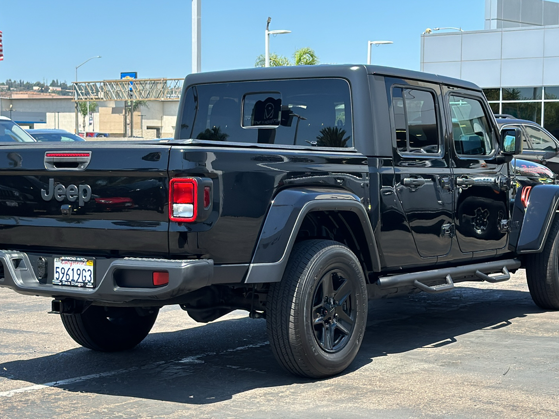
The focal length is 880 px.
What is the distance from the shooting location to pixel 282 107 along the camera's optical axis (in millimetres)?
6586

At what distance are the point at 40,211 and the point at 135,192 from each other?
0.74m

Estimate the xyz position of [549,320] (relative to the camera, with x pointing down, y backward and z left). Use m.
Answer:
(0.97, -7.76, -2.38)

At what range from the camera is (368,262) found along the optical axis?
6135 millimetres

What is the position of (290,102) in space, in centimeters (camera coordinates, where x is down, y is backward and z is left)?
(-79, -655, -8)

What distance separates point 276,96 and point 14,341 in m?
2.78

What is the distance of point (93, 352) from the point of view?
21.3 feet

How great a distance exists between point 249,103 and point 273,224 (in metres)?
1.80

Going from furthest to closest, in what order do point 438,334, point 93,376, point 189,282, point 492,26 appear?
point 492,26
point 438,334
point 93,376
point 189,282

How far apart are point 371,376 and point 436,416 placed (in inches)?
38.7

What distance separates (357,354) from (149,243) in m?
2.13

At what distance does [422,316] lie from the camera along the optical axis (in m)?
8.03

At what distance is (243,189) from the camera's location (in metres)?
5.07

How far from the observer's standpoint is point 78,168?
514 cm

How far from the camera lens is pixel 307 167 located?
554 centimetres

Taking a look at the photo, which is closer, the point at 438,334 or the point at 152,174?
the point at 152,174

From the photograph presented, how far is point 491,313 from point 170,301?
3998 mm

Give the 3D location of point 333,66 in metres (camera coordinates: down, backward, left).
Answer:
(-1.03, -6.38, -0.39)

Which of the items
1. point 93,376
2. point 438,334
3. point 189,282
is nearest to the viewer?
point 189,282

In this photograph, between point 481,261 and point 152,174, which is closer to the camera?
point 152,174

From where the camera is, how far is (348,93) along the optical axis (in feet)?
20.6

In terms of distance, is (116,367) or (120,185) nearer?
(120,185)

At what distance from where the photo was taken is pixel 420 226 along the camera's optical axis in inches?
255
